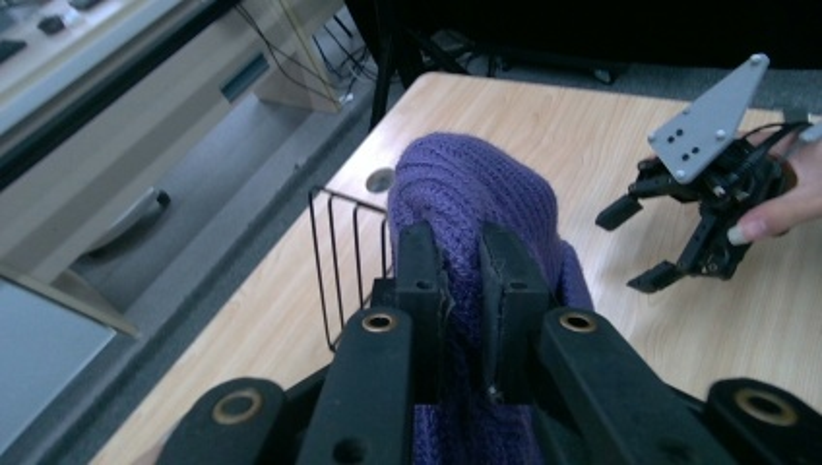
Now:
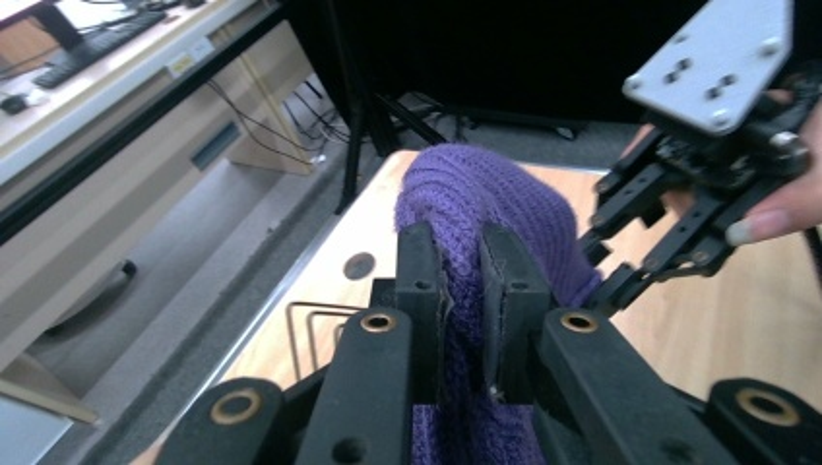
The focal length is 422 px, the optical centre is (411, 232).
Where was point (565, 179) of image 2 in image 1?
[598, 105]
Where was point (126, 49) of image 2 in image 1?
out of view
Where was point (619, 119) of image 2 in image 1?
[662, 61]
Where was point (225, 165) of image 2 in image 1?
[254, 101]
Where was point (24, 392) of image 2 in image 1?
[73, 301]
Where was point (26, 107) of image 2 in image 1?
[63, 27]
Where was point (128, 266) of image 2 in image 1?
[162, 196]
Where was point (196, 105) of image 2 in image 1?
[228, 32]
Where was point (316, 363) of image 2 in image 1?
[337, 267]
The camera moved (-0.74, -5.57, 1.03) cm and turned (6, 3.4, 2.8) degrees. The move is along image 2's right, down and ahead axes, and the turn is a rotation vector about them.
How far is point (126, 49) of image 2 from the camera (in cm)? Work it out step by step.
Match in image 1: out of view, so can't triangulate
Depth by eye: about 131.3 cm
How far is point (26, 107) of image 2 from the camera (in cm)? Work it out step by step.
Match in image 1: (63, 27)
Lens distortion: small
With the camera's turn undone = (63, 27) rotated by (-6, -3.4, -2.8) degrees = (26, 88)
Shift in y = 88 - 107 = -19 px
Pixels from centre = 88 - 232 = -144 px
Depth = (focal length * move down - pixels from centre * move ahead) / shift = (422 * (-5.57) - (-144) * 1.03) / (-19) = (-2350.54 - (-148.32)) / (-19) = -2202.22 / (-19) = 115.9 cm
